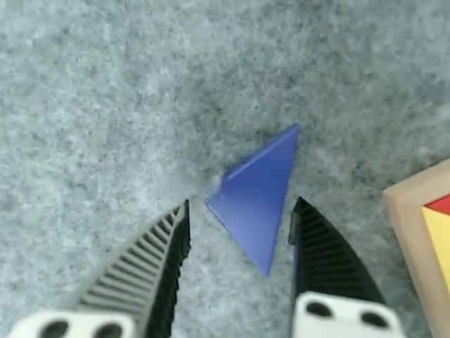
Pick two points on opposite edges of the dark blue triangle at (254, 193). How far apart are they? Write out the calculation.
Physical size ≈ 2.7 cm
Edges: (220, 186), (284, 200)
Size in pixels = √((284 - 220)² + (200 - 186)²) = 66 px
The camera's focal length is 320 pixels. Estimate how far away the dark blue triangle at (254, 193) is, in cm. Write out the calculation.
Depth = focal length · physical size / size in pixels = 320 · 2.7 / 66 = 13.1 cm
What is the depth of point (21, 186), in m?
0.134
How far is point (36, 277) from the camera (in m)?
0.146
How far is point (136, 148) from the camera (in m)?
0.133
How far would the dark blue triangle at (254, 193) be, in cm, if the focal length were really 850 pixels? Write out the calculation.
Depth = focal length · physical size / size in pixels = 850 · 2.7 / 66 = 34.8 cm
